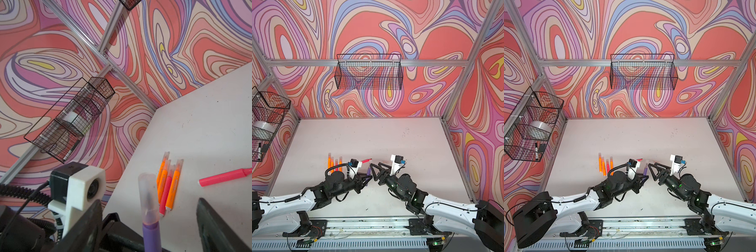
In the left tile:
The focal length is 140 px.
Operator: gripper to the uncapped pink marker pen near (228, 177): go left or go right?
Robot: Easy: right.
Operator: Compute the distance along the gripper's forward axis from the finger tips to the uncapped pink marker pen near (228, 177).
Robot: Still 5.7 inches.
